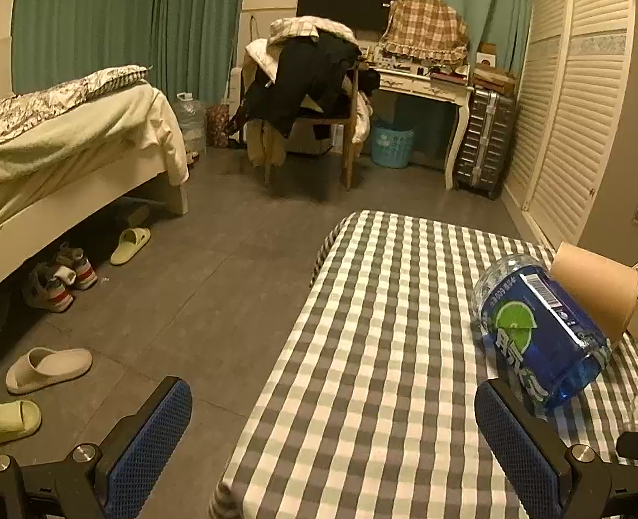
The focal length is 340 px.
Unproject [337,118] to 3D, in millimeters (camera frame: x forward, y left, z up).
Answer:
(1654, -91, 724)

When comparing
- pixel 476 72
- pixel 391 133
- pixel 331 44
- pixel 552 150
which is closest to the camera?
pixel 331 44

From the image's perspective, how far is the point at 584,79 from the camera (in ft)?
3.373

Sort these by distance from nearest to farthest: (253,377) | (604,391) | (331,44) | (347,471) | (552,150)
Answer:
(347,471)
(604,391)
(253,377)
(331,44)
(552,150)

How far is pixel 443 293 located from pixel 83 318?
41.41 inches

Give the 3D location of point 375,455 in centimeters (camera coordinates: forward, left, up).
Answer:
(16.4, -3.0, -10.7)

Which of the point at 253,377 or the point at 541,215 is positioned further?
the point at 541,215

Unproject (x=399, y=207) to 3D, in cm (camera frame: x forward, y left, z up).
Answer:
(176.8, -42.2, 27.7)

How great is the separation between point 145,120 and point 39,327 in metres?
0.794

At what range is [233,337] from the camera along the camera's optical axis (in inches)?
35.89

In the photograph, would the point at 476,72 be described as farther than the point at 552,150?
Yes

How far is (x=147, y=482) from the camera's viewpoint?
0.070m

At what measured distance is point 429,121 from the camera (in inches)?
87.72

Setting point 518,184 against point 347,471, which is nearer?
point 347,471

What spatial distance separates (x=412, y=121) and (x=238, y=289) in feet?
6.160

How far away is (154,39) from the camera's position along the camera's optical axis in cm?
259.2

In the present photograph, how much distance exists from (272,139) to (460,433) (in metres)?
1.759

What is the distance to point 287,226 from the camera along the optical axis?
148.8cm

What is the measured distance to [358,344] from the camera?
237 mm

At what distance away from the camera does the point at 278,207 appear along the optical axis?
5.374ft

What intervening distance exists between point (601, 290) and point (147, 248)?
1390mm

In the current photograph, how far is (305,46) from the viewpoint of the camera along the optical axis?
1251 mm

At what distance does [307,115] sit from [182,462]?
156.9cm
